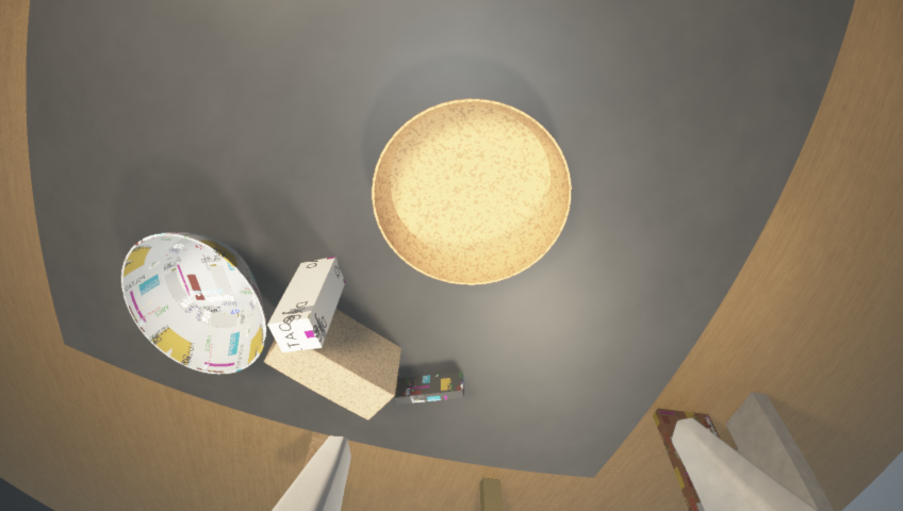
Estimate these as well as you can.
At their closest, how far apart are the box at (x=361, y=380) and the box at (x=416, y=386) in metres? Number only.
0.02

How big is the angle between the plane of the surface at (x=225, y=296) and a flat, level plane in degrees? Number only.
0

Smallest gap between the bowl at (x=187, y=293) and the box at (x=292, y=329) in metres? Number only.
0.02

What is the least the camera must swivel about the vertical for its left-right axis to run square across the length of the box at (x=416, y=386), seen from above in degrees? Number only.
80

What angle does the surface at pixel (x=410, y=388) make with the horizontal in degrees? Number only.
90

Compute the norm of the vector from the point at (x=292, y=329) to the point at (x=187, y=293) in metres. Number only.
0.18

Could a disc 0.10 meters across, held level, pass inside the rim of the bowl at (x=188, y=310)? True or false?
True

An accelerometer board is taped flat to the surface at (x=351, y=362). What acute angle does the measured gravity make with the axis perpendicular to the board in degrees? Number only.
90

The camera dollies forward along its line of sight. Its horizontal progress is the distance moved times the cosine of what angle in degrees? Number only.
61

